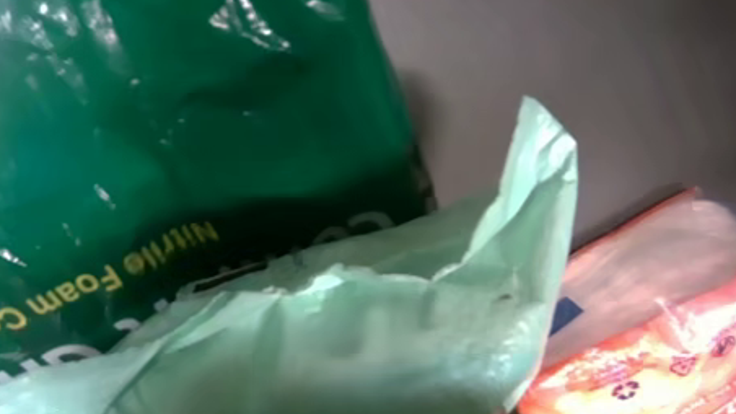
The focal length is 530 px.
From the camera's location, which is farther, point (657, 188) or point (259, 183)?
point (657, 188)

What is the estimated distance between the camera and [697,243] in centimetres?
9.6

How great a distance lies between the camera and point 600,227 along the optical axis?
101mm

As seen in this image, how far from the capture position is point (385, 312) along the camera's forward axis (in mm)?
66

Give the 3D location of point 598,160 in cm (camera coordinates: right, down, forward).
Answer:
(4.0, -0.8, 9.4)

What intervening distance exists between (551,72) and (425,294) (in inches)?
1.66

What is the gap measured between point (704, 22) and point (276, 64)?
2.63 inches

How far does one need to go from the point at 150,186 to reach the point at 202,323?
0.074 ft

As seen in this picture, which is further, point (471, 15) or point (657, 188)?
point (657, 188)

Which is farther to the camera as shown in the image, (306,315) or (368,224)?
(368,224)

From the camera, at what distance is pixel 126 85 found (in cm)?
6.9

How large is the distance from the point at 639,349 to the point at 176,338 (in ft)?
0.24

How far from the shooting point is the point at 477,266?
7.0 cm

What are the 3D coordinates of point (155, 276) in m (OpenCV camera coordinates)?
(-0.034, 0.011, 0.082)

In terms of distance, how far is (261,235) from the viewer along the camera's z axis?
84mm

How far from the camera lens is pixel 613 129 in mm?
92

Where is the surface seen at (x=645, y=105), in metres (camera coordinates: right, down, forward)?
(0.046, -0.017, 0.092)

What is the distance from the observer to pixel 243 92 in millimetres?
75

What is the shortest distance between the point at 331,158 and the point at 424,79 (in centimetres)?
1.8

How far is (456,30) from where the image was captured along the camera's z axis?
7.8cm

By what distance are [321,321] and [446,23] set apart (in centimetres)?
4.6
